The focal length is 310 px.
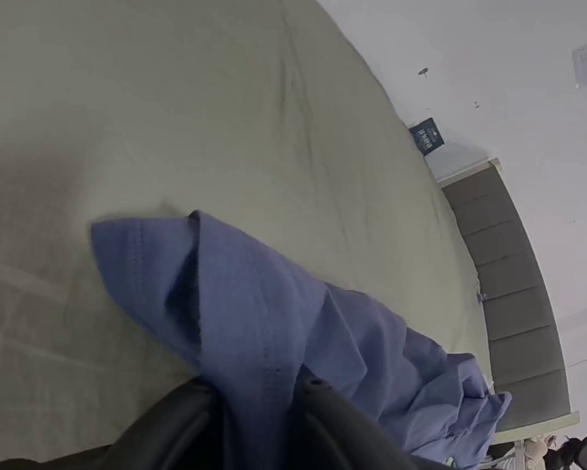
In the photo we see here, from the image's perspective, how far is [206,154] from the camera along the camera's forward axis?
0.530 feet

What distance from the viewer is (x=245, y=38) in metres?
0.250

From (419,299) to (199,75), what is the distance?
393 millimetres

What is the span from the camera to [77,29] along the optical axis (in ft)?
0.357

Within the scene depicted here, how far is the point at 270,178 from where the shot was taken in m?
0.204

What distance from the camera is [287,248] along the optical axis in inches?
7.67

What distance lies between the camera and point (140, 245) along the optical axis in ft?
0.343

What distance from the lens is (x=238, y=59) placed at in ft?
0.741

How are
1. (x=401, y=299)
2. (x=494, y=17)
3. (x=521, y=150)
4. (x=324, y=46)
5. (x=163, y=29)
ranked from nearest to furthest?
(x=163, y=29) < (x=401, y=299) < (x=324, y=46) < (x=494, y=17) < (x=521, y=150)

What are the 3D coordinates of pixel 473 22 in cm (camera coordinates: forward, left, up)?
(84.5, -68.0, 76.9)

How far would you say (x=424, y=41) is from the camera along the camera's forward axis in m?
0.941

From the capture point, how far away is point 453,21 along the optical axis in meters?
0.857

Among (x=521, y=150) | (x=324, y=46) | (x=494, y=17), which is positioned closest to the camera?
(x=324, y=46)

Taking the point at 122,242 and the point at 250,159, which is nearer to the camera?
the point at 122,242

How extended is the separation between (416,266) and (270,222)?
0.344m

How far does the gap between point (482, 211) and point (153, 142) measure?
1.422m

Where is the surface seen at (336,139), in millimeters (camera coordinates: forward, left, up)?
(342, -51, 109)

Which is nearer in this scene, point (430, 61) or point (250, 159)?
point (250, 159)

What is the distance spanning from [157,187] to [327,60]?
0.445 metres

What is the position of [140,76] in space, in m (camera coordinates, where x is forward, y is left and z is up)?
(0.137, 0.079, 0.085)

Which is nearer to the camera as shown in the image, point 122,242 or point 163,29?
point 122,242

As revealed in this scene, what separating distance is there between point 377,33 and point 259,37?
0.897 meters

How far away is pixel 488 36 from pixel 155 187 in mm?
1326
